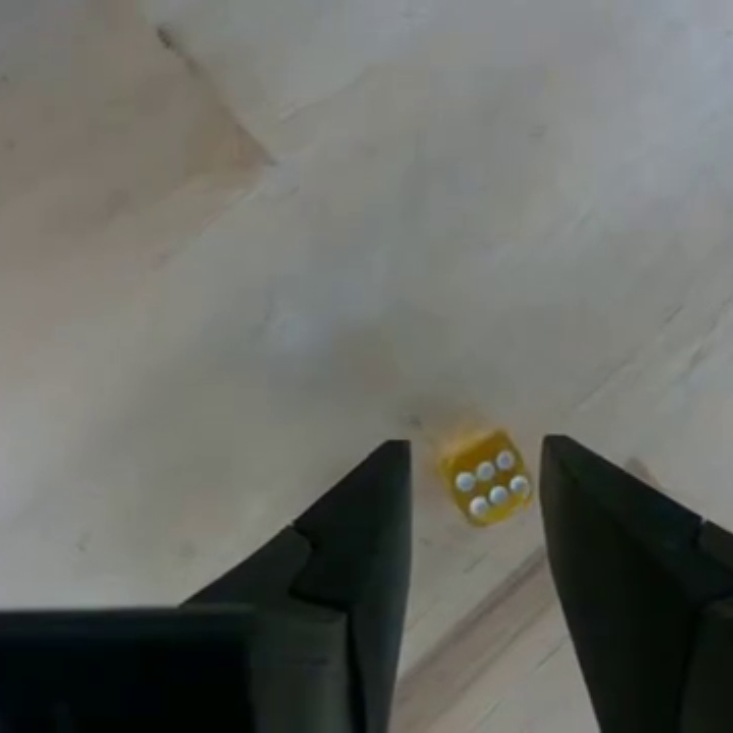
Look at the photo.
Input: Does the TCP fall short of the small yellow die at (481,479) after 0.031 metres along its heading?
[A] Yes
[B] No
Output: [B] No
